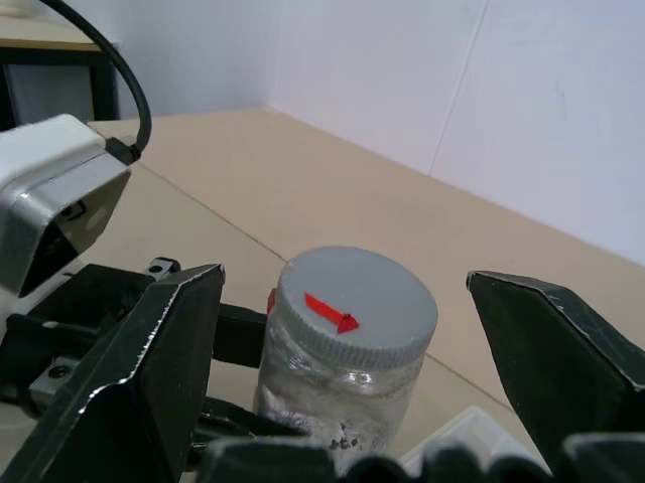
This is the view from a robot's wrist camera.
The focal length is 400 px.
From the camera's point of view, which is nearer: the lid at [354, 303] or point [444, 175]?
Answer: lid at [354, 303]
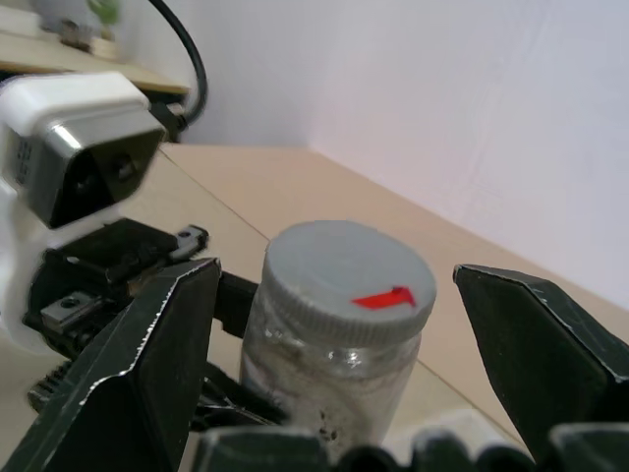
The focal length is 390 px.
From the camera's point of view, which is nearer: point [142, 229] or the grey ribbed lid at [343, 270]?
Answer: grey ribbed lid at [343, 270]
